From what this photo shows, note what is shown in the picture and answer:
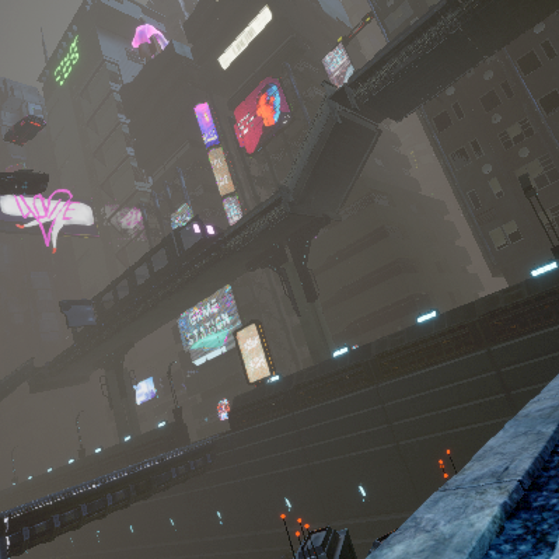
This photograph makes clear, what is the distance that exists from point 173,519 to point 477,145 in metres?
34.0

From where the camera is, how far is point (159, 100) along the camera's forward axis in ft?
176

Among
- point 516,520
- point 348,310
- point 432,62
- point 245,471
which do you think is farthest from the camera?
point 348,310

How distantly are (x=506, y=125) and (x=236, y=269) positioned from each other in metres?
21.5

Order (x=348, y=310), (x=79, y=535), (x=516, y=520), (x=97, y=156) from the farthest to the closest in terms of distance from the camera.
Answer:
(x=97, y=156) > (x=79, y=535) > (x=348, y=310) > (x=516, y=520)

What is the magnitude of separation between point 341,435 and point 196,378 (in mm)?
28139

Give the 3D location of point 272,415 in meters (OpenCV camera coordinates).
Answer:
(-0.36, 8.56, 28.86)

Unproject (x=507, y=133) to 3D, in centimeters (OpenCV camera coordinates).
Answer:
(1507, -963, 2823)

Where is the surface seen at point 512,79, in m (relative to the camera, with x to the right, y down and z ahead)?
(15.25, -13.15, 27.89)

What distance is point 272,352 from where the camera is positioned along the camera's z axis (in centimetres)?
4280

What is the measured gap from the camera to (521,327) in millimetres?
18251

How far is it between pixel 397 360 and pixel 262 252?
14.0 meters

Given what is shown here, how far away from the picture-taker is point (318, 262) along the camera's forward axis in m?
38.9

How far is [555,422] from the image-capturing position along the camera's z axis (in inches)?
68.0

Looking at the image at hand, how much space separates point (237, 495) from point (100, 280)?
52.0 meters

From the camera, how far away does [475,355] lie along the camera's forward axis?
18981 millimetres

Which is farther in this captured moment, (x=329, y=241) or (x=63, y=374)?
(x=63, y=374)

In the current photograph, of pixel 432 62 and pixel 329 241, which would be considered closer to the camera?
pixel 432 62

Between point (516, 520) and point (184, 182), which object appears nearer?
point (516, 520)

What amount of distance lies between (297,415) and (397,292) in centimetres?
1264

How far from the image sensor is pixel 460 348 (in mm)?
20043

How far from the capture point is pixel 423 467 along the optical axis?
20938 mm

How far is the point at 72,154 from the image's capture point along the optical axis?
7921 cm
